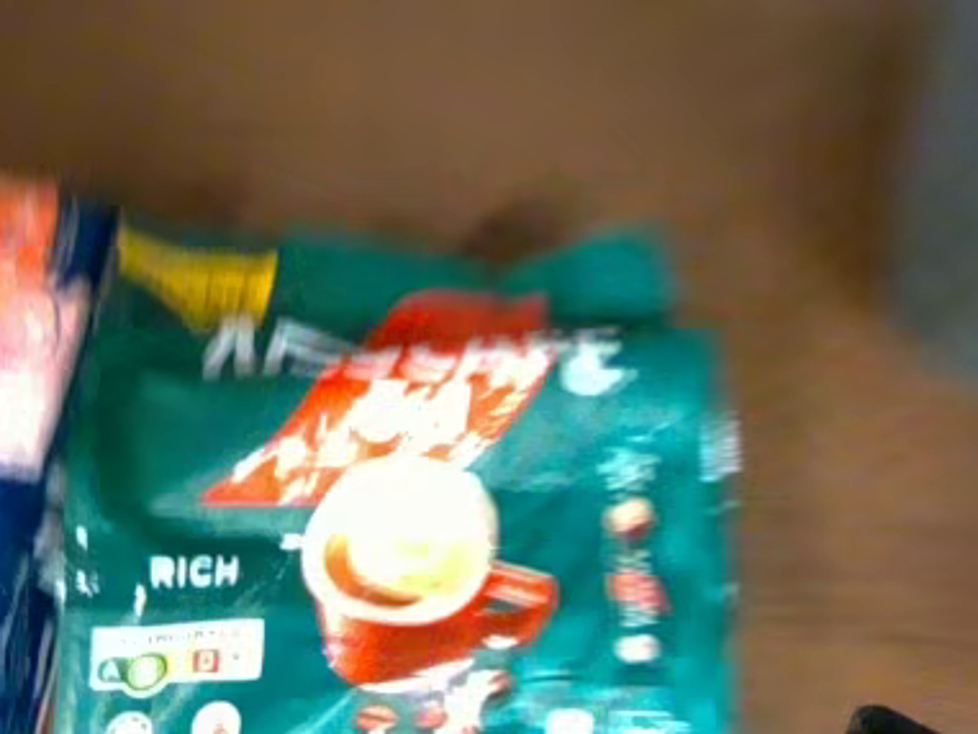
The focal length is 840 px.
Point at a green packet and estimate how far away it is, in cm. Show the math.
Pixel: (404, 450)
Endpoints: (66, 559), (730, 576)
Size in pixels = √((730 - 66)² + (576 - 559)²) = 664 px
True size ≈ 19.8 cm
Distance = focal length × true size / size in pixels = 840 × 19.8 / 664 = 25.0 cm
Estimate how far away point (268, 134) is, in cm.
37.8
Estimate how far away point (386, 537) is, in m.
0.25
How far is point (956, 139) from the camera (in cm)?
29.5
